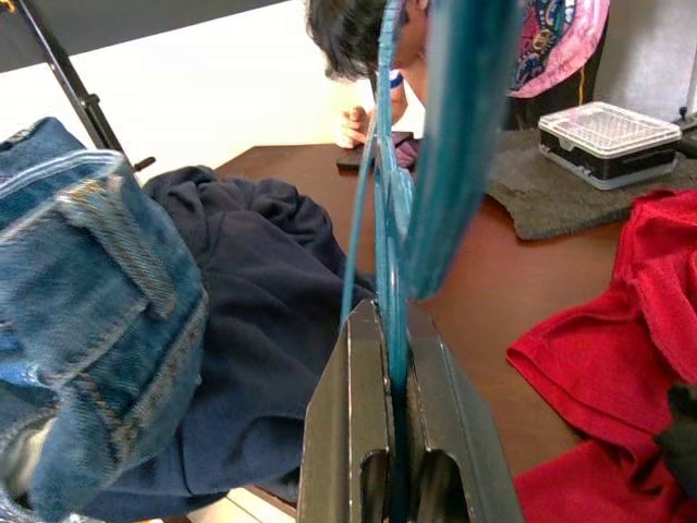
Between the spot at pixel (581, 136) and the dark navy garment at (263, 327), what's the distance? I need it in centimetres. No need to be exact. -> About 44 centimetres
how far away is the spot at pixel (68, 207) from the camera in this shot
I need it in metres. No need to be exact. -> About 0.15 metres
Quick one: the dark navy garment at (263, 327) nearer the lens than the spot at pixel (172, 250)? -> No
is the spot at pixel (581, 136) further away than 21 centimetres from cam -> Yes
